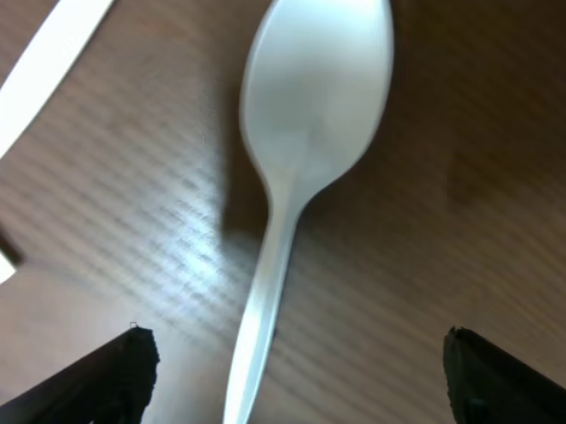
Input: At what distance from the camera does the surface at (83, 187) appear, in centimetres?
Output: Estimated at 13.1 centimetres.
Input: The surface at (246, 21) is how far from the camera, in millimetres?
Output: Its depth is about 112 millimetres.
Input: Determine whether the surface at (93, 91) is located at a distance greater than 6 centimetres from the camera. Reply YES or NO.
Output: YES.
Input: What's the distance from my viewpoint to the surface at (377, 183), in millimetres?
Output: I'd say 124 millimetres.
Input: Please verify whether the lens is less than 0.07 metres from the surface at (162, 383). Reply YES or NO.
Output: NO.
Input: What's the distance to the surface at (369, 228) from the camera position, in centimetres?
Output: Its depth is about 12.9 centimetres.
